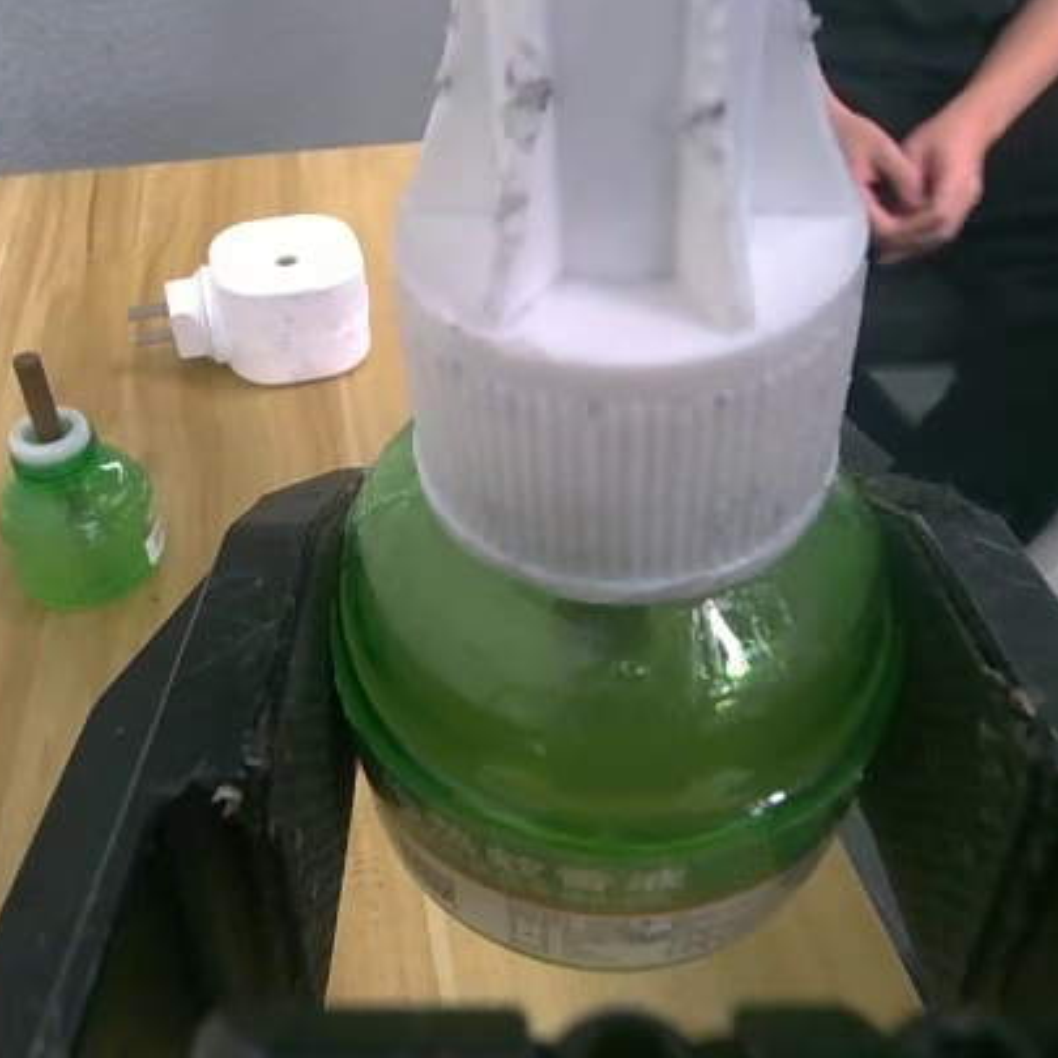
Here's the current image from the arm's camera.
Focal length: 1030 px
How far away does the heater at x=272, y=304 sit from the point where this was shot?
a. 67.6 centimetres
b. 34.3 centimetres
b.
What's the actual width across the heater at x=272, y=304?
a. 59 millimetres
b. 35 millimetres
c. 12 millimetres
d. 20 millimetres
a.
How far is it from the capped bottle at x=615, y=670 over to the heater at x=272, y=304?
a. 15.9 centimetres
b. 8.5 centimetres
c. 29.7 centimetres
c.
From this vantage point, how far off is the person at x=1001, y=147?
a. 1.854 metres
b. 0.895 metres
b.
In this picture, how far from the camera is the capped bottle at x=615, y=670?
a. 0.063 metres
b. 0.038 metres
a.
